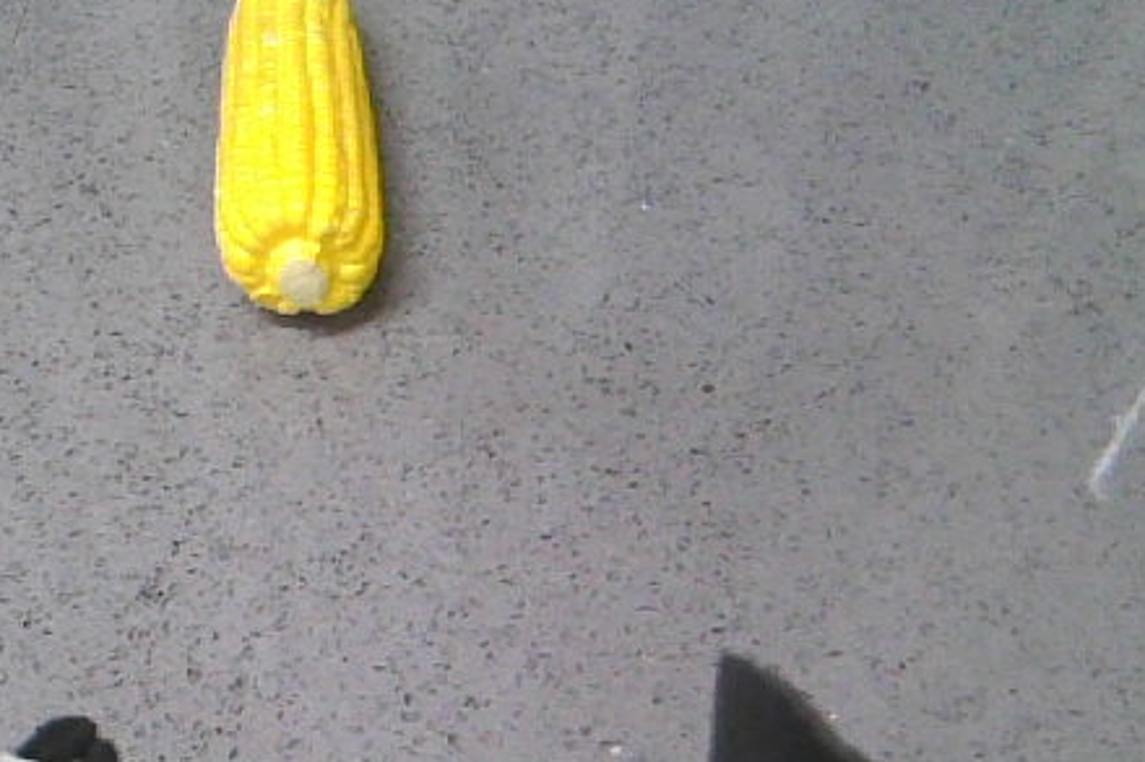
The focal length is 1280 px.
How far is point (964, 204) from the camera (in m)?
0.427
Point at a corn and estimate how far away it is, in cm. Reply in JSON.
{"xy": [297, 126], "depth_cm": 37.8}
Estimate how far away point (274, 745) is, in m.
0.304
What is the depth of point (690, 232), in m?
0.418
